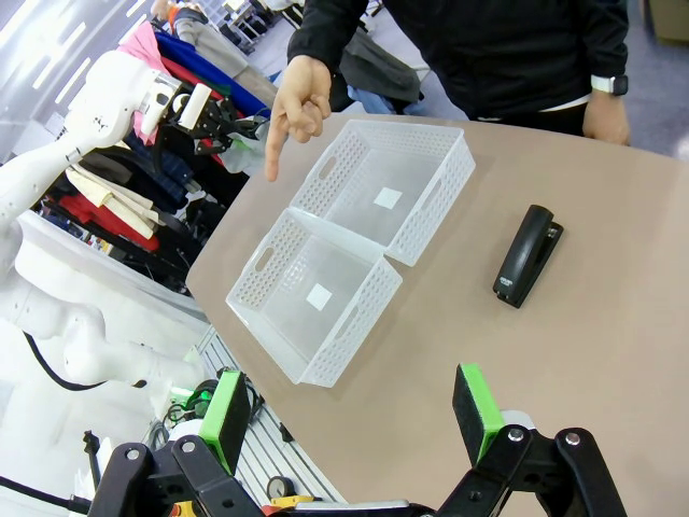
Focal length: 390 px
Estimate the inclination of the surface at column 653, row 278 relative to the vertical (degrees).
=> 90
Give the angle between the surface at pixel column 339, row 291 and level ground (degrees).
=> 2
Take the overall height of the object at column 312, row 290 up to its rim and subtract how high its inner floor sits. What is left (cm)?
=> 7
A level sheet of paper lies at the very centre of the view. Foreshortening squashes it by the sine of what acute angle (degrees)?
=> 40
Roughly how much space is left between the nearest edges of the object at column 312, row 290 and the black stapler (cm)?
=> 15
